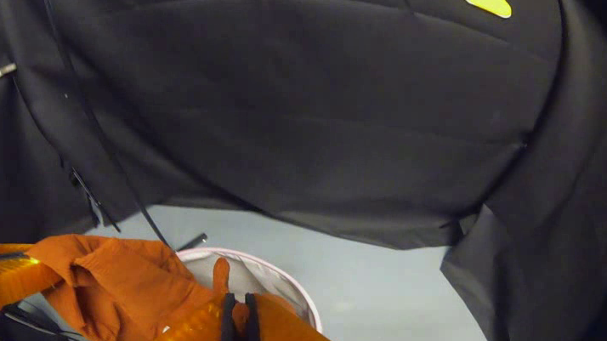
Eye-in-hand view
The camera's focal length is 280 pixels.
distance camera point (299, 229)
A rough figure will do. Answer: 102 centimeters
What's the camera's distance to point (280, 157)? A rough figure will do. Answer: 80 centimeters
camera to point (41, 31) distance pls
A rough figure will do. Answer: 43 centimeters
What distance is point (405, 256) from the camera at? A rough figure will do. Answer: 95 centimeters
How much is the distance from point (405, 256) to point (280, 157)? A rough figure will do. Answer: 64 centimeters
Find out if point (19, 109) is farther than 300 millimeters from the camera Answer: Yes
